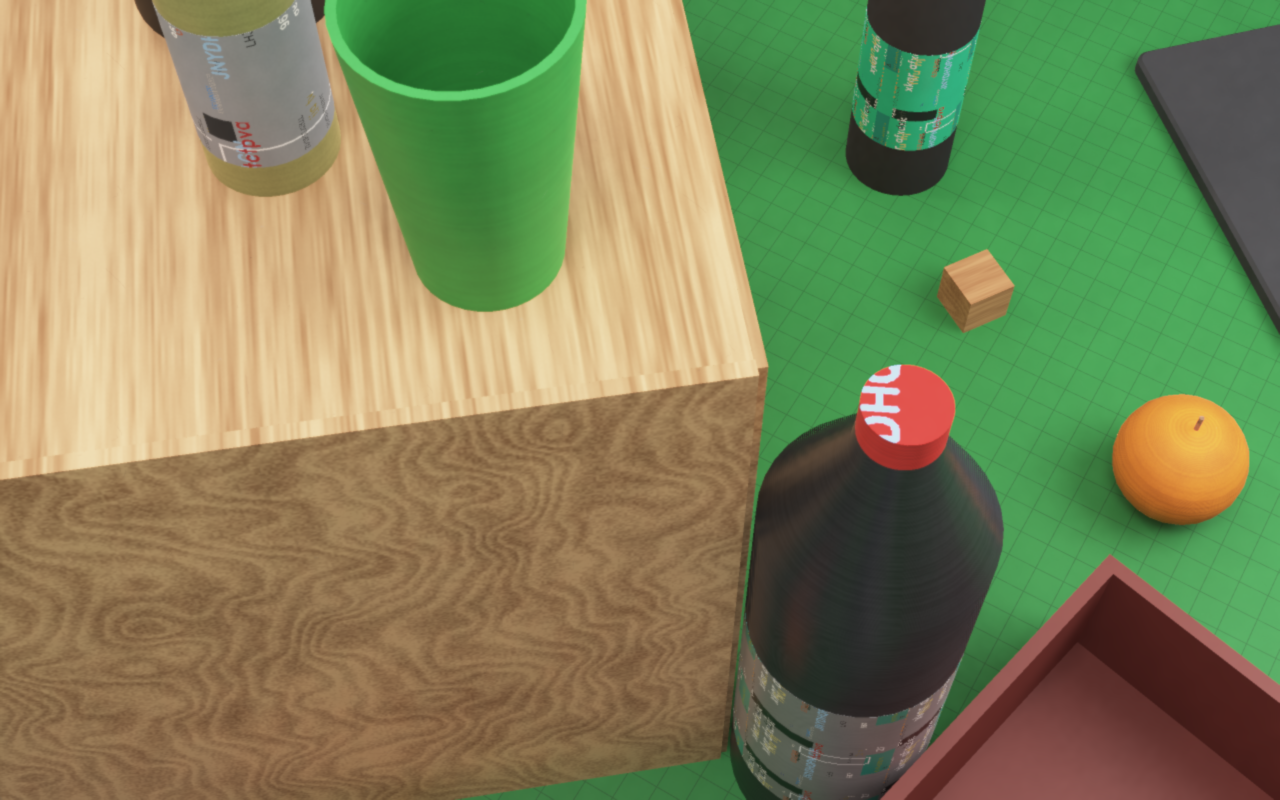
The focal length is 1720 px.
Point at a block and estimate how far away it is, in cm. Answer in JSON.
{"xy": [975, 291], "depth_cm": 91.3}
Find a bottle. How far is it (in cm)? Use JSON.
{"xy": [860, 595], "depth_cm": 58.0}
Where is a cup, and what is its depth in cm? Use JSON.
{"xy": [470, 146], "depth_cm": 45.5}
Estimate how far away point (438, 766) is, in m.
0.757
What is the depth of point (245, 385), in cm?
52.1
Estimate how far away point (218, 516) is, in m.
0.542
